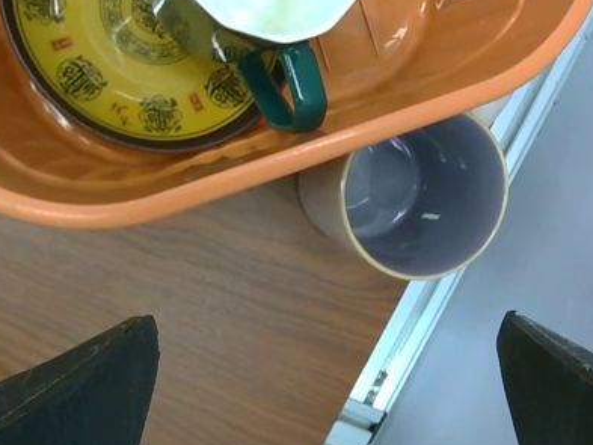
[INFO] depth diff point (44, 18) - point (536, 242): -92 mm
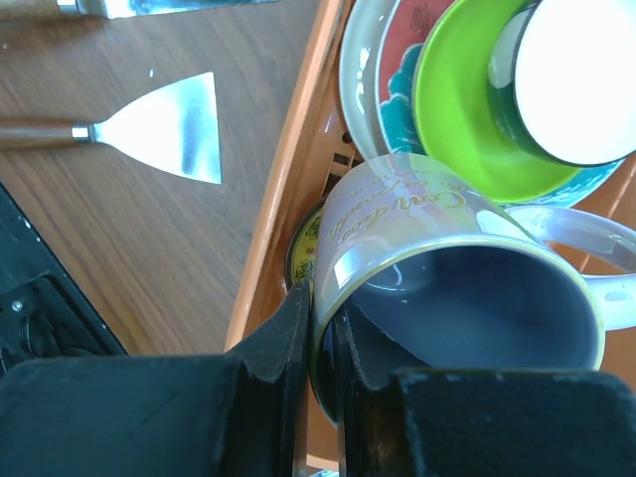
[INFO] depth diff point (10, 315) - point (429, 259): 143 mm
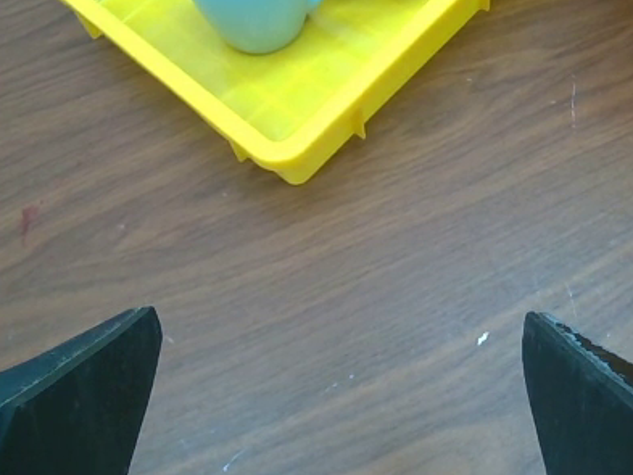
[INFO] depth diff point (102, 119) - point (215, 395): 78 mm
